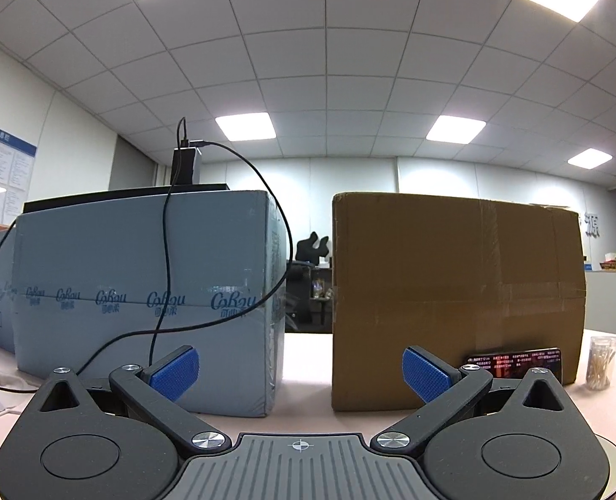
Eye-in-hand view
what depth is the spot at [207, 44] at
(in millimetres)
1907 millimetres
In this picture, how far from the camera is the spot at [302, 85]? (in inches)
101 inches
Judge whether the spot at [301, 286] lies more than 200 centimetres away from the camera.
Yes
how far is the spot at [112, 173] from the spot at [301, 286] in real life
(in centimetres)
255 centimetres
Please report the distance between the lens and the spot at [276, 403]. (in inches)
15 inches
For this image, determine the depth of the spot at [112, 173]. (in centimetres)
307 centimetres
